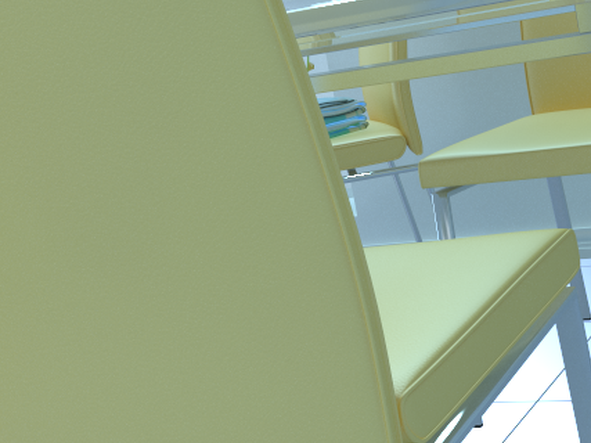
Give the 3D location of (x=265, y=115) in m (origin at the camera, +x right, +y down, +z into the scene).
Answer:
(-0.02, -0.06, 0.71)

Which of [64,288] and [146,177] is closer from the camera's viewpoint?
[146,177]

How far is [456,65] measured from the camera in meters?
0.98

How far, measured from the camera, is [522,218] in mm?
2527

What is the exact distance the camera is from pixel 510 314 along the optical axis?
93 cm

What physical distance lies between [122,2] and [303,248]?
18 cm

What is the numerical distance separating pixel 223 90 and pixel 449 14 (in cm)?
30

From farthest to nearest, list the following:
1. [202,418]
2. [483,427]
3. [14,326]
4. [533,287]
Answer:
[483,427] > [533,287] > [14,326] > [202,418]

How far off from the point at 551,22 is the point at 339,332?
1.28 meters

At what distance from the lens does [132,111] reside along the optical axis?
727 millimetres

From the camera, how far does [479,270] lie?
38.7 inches

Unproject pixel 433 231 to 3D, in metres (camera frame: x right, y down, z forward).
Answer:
(0.30, 0.02, 2.64)

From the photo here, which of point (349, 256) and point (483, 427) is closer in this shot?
point (349, 256)

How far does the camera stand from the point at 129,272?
778mm

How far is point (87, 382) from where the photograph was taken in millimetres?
818

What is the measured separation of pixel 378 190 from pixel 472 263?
5.49 feet

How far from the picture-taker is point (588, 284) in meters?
2.28

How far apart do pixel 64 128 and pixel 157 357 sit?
16cm

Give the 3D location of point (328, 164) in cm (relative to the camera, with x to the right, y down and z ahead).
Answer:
(2, -3, 72)

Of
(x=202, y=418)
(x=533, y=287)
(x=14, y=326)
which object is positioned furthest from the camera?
(x=533, y=287)

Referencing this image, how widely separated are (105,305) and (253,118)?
0.56 feet

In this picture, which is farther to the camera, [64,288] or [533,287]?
[533,287]

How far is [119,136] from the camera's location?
738mm
